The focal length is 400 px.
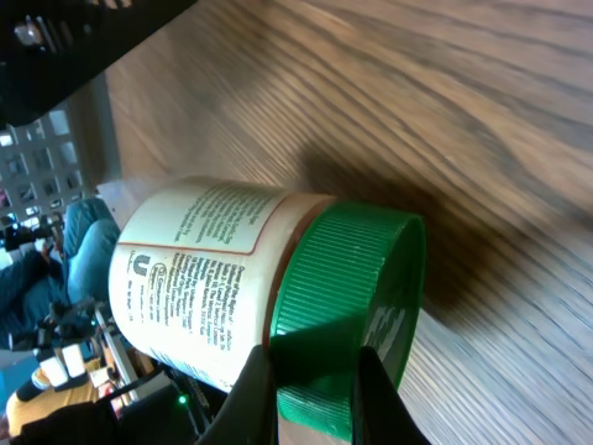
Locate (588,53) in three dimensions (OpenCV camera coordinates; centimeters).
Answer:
(6.3, -3.7, 8.2)

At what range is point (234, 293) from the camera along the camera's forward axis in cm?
10.2

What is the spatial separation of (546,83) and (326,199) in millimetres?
62

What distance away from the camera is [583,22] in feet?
0.266

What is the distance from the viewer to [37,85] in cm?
12.3

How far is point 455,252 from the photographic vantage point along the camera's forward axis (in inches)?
4.94

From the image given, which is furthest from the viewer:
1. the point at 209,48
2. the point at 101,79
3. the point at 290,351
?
the point at 101,79

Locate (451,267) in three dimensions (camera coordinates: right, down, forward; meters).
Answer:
(0.051, 0.015, 0.128)

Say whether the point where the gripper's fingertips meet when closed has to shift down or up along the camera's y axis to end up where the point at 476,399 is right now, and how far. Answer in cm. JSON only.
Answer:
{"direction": "down", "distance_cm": 2.8}

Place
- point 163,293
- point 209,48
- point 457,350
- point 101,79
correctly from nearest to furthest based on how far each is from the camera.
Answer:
point 163,293, point 457,350, point 209,48, point 101,79

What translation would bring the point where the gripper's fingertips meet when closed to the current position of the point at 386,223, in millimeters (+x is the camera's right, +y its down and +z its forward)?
(17, -34, 7)

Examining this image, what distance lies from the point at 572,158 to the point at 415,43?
0.179 ft

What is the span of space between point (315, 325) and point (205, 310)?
3.3 cm

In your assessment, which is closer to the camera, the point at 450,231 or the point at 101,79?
the point at 450,231

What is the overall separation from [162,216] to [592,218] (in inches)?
4.58

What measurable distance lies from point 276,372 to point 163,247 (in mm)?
50

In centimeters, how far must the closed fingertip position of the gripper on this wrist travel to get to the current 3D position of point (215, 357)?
3.0

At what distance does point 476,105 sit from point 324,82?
0.064 metres

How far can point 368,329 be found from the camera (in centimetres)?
9.0

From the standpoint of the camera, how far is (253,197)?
0.393ft

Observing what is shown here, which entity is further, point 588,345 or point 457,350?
point 457,350

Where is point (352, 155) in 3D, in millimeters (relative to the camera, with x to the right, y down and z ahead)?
(22, -26, 152)

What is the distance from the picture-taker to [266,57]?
7.05 inches

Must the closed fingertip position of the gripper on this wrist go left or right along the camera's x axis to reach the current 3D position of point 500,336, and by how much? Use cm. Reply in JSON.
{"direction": "right", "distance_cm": 5.7}

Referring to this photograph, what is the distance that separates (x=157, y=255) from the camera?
0.118m

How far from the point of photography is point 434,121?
11.8 centimetres
